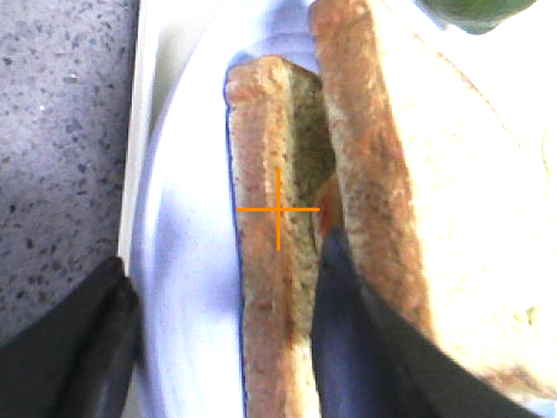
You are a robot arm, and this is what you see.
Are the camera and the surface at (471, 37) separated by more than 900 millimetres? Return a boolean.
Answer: false
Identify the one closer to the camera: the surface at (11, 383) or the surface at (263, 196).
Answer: the surface at (11, 383)
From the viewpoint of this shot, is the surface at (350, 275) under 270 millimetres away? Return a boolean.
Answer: true
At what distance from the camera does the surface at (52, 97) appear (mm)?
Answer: 170 millimetres
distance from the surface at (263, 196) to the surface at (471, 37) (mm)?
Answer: 231 millimetres
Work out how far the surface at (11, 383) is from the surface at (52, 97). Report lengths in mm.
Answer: 114 millimetres
